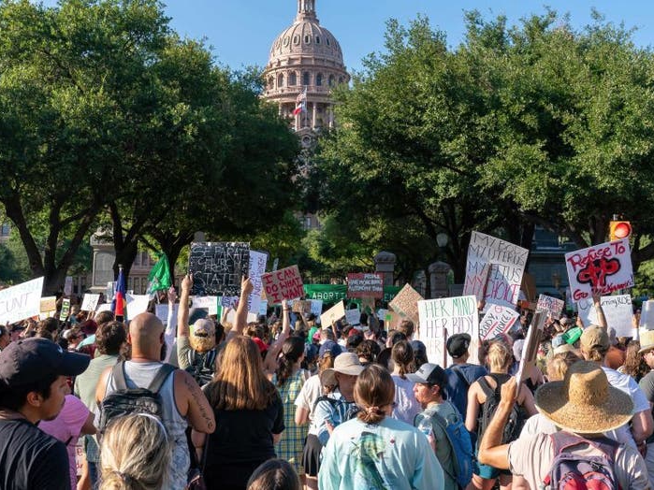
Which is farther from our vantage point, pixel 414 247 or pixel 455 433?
pixel 414 247

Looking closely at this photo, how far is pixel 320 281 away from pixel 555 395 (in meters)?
62.7

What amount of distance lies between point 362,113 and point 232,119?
6.41 meters

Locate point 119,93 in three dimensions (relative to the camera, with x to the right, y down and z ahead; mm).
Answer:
(-7259, -5313, 26751)

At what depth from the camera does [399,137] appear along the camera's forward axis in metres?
28.2

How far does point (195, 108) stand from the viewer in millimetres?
28667

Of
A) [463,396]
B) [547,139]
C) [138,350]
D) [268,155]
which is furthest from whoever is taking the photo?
[268,155]

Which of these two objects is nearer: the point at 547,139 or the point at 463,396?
the point at 463,396

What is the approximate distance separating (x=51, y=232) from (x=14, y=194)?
11.2 ft

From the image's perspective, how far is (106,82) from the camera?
2665 centimetres

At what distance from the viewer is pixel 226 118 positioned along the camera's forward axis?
3143 cm

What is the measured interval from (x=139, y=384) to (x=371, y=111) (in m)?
25.2

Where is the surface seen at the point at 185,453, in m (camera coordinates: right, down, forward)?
(-0.76, 1.12, 4.12)

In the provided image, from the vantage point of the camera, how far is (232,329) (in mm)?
6881

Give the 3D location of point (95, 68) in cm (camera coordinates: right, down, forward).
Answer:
(-819, -625, 2712)

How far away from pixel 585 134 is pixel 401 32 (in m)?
9.77

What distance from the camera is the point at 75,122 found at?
24719 mm

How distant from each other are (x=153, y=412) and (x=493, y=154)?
23.5 metres

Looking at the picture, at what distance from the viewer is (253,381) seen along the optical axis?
14.7ft

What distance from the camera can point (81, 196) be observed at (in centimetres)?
3058

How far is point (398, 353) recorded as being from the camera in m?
5.69

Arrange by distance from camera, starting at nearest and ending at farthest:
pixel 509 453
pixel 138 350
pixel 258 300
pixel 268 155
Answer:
pixel 509 453 → pixel 138 350 → pixel 258 300 → pixel 268 155
